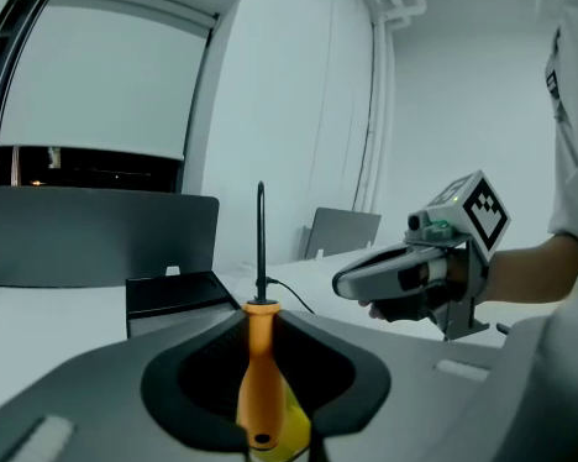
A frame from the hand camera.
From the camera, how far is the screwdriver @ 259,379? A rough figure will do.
about 10 cm

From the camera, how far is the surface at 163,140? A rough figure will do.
about 53 cm

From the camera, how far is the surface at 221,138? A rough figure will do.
about 50 cm

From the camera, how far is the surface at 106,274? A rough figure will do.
about 32 cm

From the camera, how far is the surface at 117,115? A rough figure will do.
about 39 cm

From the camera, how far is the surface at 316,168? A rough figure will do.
about 88 cm

